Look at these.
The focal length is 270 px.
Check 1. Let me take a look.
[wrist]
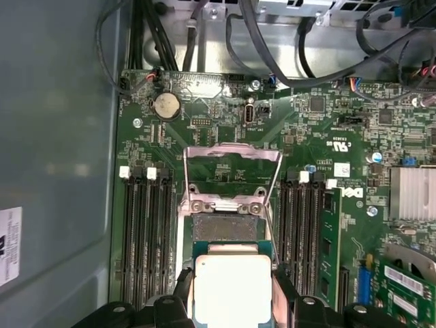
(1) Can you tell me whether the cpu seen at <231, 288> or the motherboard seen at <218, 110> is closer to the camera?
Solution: the cpu
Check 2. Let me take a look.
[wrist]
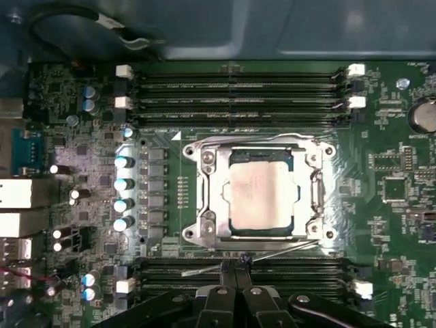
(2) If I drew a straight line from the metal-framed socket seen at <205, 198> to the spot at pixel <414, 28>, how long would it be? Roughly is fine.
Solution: roughly 6 in
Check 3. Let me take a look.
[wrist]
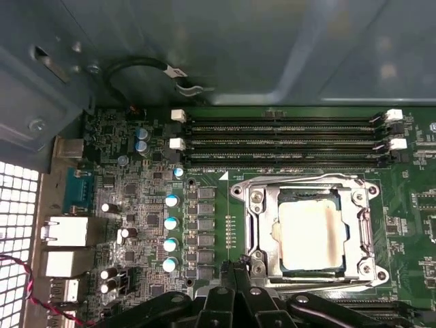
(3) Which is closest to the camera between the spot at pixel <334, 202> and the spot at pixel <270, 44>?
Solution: the spot at pixel <270, 44>
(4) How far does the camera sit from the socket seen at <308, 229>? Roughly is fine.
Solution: roughly 7 in
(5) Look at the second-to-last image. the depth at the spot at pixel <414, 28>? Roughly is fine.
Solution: roughly 6 in
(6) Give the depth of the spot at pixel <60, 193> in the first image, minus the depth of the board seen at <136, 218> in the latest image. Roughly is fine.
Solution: -2 in
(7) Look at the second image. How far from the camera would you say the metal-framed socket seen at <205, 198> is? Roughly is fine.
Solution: roughly 7 in
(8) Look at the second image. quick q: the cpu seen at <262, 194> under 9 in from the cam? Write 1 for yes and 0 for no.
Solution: 1
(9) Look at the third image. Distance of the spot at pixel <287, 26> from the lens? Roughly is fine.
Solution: roughly 5 in
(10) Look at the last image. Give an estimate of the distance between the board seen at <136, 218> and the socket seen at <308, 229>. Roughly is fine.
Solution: roughly 5 in
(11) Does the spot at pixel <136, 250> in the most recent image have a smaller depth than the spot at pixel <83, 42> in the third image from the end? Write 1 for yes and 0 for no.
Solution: 0
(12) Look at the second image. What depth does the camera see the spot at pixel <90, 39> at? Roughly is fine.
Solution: roughly 6 in
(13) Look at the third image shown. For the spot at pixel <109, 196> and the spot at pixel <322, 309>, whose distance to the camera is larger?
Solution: the spot at pixel <109, 196>
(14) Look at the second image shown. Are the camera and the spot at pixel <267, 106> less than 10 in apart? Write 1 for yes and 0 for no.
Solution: 1
